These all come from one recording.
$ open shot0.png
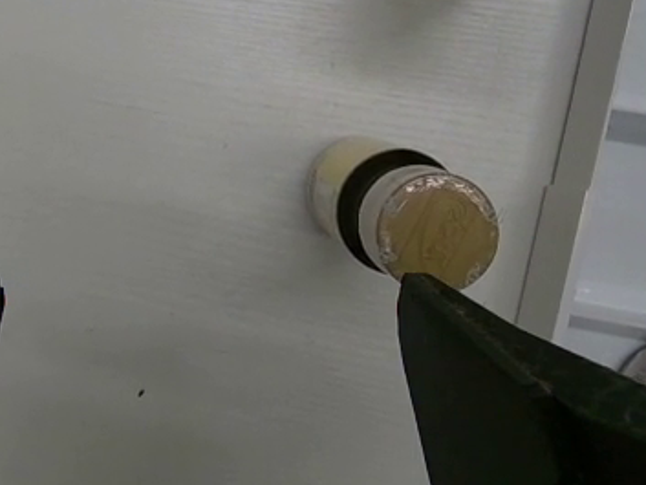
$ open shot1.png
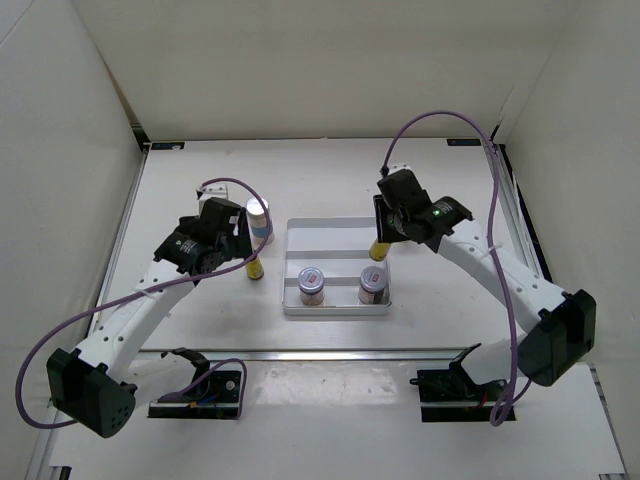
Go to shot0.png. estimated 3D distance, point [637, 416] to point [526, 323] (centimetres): 24.3
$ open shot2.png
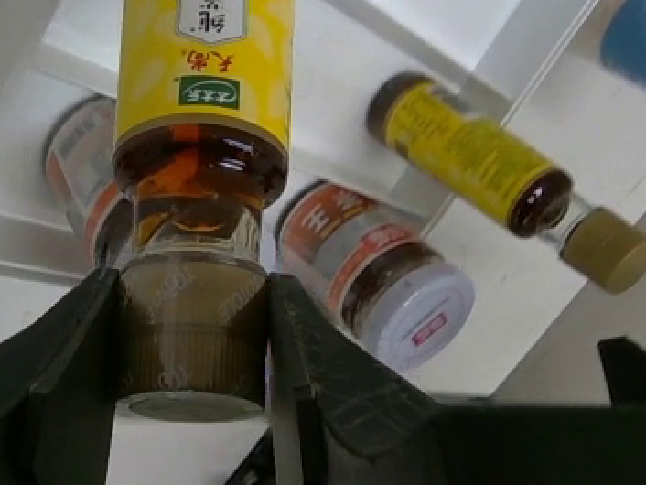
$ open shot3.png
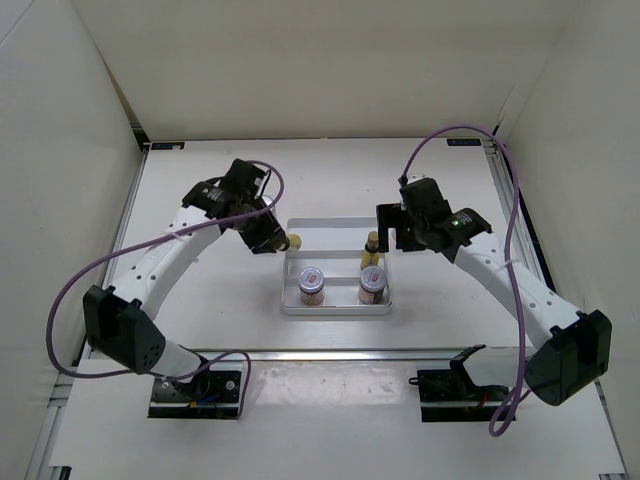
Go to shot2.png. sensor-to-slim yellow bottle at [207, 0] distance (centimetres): 14.4
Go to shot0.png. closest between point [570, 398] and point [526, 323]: point [570, 398]
